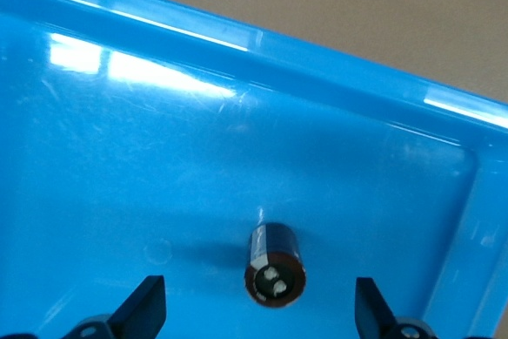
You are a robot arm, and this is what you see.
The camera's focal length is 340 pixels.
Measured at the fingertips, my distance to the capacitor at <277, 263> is 2 cm.
